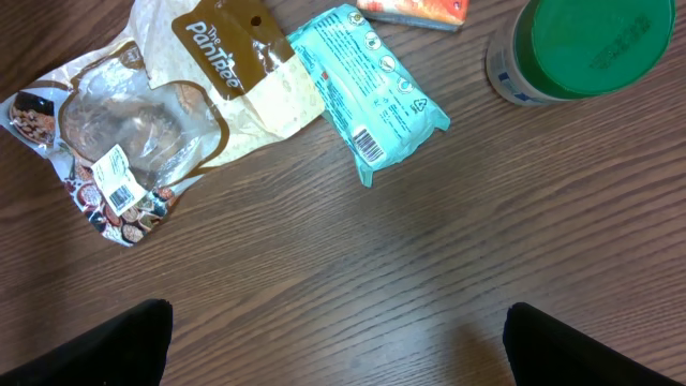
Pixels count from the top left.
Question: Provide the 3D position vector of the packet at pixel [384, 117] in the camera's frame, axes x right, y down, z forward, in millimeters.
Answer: (32, -53, 251)

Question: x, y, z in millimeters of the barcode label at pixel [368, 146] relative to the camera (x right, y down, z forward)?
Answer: (21, -33, 259)

